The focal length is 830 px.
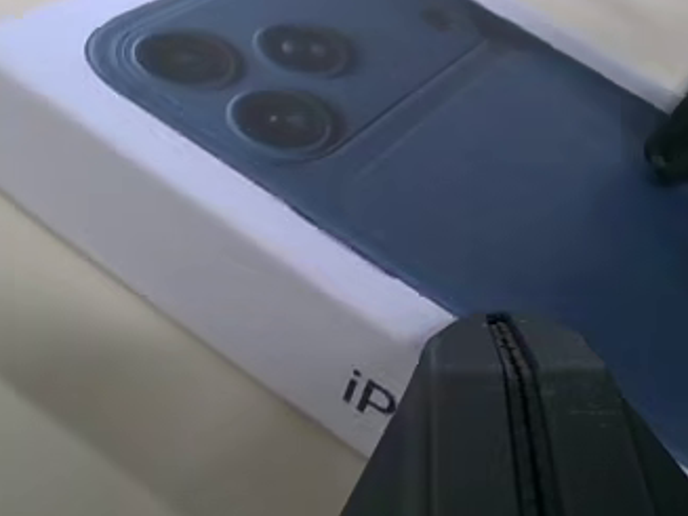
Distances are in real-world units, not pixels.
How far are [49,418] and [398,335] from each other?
1.82 inches

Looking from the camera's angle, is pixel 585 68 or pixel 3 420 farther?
pixel 585 68

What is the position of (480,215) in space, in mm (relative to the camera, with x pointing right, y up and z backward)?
(19, 6, -115)

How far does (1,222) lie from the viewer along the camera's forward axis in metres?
0.127

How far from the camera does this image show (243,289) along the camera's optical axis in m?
0.109

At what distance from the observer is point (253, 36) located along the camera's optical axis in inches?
5.17

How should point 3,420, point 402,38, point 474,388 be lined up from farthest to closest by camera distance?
point 402,38 > point 3,420 > point 474,388

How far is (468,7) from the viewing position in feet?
0.503

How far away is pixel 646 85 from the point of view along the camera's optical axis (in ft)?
0.479

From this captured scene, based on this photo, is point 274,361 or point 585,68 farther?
point 585,68

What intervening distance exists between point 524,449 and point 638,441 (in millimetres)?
10

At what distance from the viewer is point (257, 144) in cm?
11.4

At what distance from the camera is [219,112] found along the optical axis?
0.117 metres

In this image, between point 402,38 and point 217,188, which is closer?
point 217,188

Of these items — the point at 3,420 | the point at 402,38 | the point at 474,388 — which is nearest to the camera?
the point at 474,388

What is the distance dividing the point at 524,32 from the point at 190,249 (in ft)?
0.262

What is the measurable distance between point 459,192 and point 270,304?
0.032 metres

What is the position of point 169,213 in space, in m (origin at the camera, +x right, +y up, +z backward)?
(-0.022, 0.006, -0.110)

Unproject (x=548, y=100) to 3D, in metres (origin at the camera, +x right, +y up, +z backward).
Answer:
(0.035, 0.027, -0.139)

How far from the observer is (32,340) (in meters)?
0.115

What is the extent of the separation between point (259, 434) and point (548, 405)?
0.170ft

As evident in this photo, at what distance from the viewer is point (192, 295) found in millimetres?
116

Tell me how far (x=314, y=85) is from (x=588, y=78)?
0.052 metres
